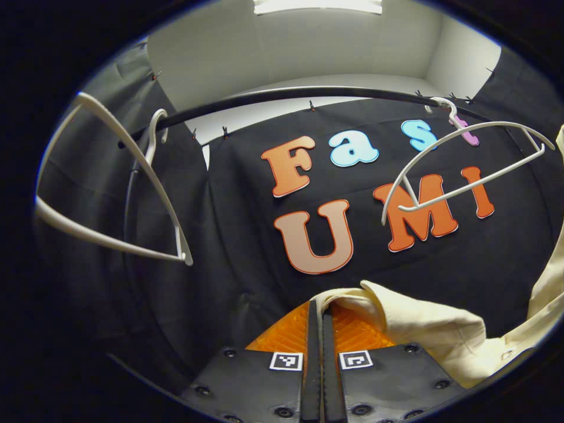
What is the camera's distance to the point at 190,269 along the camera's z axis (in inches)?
27.00

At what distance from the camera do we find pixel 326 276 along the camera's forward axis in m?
0.689

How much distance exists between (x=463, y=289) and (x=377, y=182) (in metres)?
0.679

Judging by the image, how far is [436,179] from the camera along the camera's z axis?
0.613m

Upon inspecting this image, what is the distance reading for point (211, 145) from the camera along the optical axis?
1204mm

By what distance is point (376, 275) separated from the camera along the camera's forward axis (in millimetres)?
613

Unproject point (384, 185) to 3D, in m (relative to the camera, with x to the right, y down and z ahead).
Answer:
(0.432, -0.130, 0.708)

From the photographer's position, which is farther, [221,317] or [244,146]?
[244,146]

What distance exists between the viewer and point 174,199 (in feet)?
2.406

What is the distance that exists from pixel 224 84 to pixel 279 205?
170.4 cm

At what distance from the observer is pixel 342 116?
36.76 inches

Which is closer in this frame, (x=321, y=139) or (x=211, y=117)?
(x=321, y=139)

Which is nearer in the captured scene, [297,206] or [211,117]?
[297,206]

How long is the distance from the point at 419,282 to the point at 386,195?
43.0cm

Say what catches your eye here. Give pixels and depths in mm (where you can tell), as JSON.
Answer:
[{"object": "white hanger", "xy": [116, 188]}, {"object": "cream garment", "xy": [427, 329]}, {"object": "dark rail", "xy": [292, 94], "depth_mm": 212}]

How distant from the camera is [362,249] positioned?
0.663 m

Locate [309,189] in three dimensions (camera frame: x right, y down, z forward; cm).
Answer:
(12.2, -11.3, 83.7)

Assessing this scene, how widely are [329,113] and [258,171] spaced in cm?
59.6
